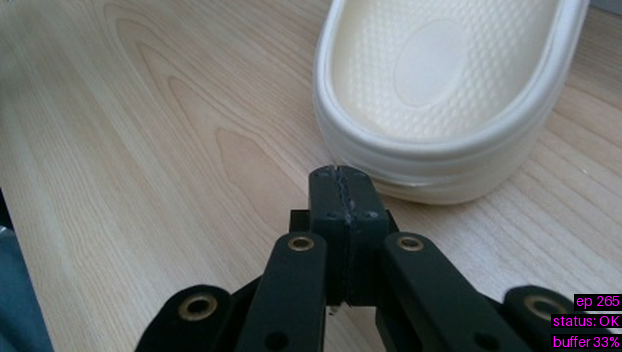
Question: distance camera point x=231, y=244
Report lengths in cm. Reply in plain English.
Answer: Somewhere near 14.9 centimeters.

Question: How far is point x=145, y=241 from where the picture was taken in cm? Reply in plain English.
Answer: Estimated at 16.0 centimeters.

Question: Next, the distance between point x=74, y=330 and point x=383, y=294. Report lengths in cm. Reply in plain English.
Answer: Roughly 15.8 centimeters.

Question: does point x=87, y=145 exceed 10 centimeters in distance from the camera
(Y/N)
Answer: Y.

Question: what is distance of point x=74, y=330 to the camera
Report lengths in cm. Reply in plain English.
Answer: I'd say 15.2 centimeters.

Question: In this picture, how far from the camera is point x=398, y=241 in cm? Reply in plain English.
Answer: The camera is 7.5 centimeters from point x=398, y=241.

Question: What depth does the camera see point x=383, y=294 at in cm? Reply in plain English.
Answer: Maybe 7.7 centimeters.

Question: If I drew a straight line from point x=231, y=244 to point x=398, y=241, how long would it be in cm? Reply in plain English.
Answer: Around 9.5 centimeters, point to point.

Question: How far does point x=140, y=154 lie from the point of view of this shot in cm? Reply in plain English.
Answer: Somewhere near 18.4 centimeters.

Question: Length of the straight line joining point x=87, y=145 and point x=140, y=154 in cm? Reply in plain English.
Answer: Somewhere around 4.3 centimeters.

